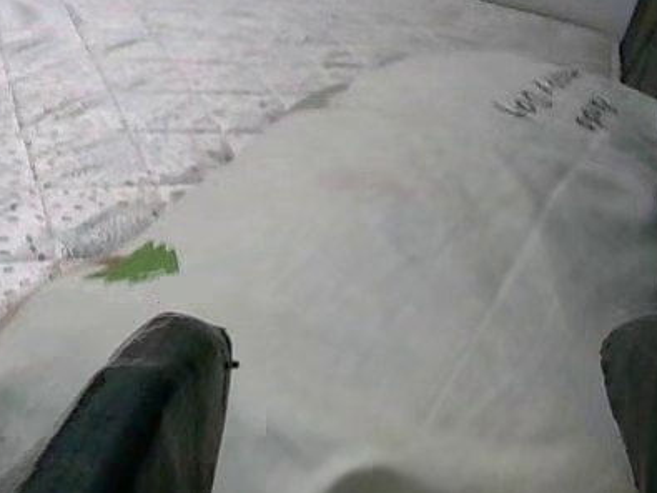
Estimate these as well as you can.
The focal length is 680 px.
Work out which of point (52, 185) and point (138, 125) is closer to the camera.
Answer: Point (52, 185) is closer to the camera.
How much distance separates the camera from point (275, 483)?
Answer: Roughly 251 millimeters.
How far from the camera would you say point (147, 432) is?
Answer: Around 68 millimeters.
